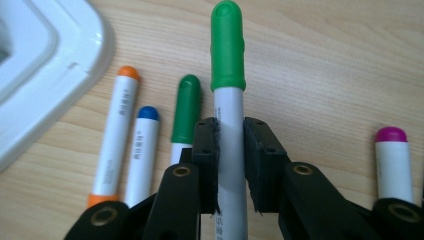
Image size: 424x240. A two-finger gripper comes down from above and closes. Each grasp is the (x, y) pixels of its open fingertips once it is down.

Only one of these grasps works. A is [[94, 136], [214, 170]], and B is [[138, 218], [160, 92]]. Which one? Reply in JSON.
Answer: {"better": "B", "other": "blocked"}

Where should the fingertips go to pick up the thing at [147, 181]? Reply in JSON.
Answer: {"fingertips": [[144, 209], [149, 100]]}

